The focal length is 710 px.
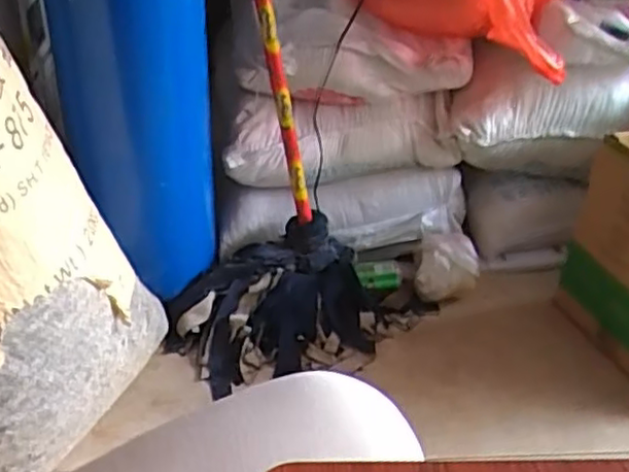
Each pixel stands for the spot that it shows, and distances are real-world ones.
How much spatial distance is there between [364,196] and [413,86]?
21.0 centimetres

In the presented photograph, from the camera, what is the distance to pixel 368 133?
1.239m

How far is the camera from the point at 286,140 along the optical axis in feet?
3.808

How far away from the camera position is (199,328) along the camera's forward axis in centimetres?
114.5

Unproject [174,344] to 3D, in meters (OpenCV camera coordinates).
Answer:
(-0.225, 0.174, 1.138)

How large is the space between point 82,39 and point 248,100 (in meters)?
0.293

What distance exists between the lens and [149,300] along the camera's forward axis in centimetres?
106.1

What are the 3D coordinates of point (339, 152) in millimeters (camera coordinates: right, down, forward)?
(43, -146, 1239)

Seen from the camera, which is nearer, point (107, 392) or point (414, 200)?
point (107, 392)

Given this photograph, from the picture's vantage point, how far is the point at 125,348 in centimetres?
94.6

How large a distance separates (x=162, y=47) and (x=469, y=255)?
0.630m

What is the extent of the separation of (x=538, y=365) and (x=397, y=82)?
52.4 centimetres

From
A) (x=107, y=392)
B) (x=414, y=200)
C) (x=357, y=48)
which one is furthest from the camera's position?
(x=414, y=200)

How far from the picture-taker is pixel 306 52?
44.42 inches

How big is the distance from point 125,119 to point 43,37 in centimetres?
19.4

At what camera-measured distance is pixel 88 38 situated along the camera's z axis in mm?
1169

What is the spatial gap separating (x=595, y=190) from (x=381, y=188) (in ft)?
1.161

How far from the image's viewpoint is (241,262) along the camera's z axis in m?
1.181

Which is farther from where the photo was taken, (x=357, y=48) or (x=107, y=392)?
(x=357, y=48)

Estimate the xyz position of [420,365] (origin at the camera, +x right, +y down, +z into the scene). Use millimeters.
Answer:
(172, 210, 1162)

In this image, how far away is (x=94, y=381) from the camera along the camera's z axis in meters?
0.895

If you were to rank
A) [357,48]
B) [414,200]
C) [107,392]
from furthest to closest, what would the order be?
[414,200] > [357,48] > [107,392]

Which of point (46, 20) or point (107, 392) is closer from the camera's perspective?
point (107, 392)
